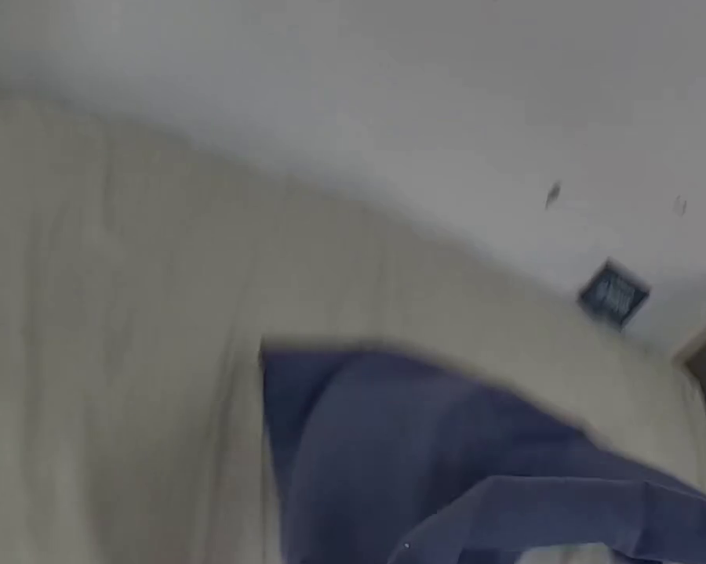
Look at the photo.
Input: From this vantage point, how far off is the spot at (122,536), in centimeters? Answer in a sentence.
Output: In this image, the depth of the spot at (122,536) is roughly 24.0 centimeters.
Input: For this image, determine the depth of the spot at (87,128). In centimeters, please. Answer in a sentence.
Output: The camera sees the spot at (87,128) at a depth of 62.8 centimeters.
Input: Quick check: how far is the spot at (87,128) from the spot at (308,180), in centimeters? Answer in a sentence.
Output: As the crow flies, the spot at (87,128) to the spot at (308,180) is 38.5 centimeters.
